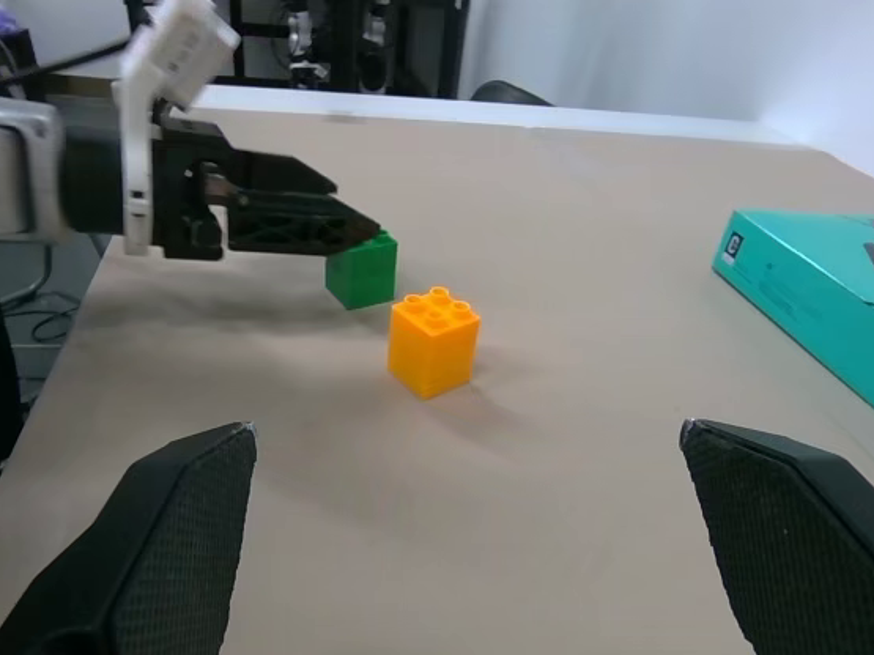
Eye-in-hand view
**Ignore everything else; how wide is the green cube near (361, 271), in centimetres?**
Something like 3.8 cm.

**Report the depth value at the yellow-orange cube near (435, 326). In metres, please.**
That's 0.268 m.

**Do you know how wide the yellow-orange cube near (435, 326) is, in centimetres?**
Just about 4.0 cm.

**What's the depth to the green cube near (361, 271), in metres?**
Looks like 0.335 m.

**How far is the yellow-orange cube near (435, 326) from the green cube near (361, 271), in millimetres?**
I'd say 84 mm.

